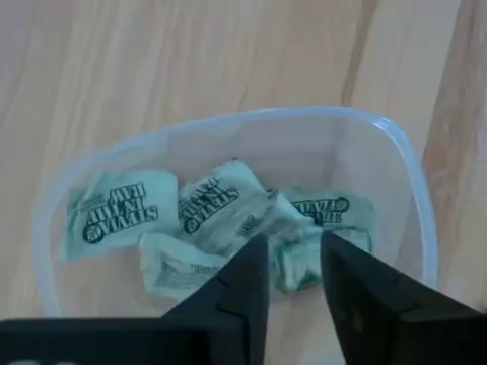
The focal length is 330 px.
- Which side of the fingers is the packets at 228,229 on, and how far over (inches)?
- Left 1.0 inches.
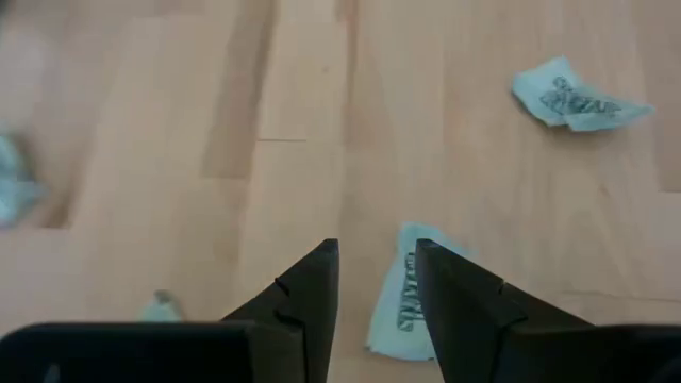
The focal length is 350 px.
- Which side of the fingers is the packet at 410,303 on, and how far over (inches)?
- Right 0.7 inches.
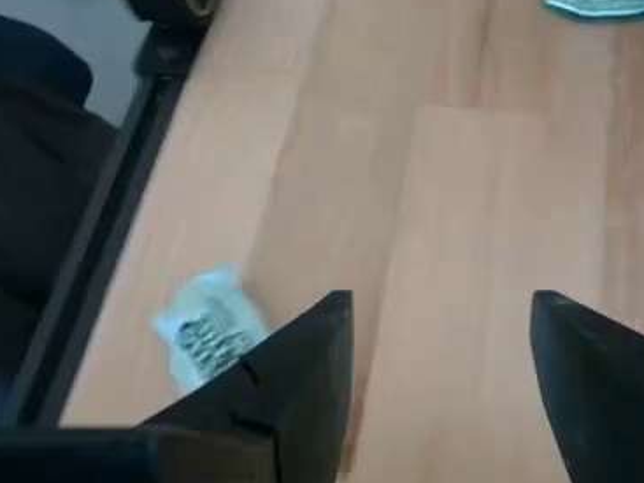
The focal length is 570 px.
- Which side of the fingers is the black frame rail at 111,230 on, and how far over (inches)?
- Left 4.4 inches.
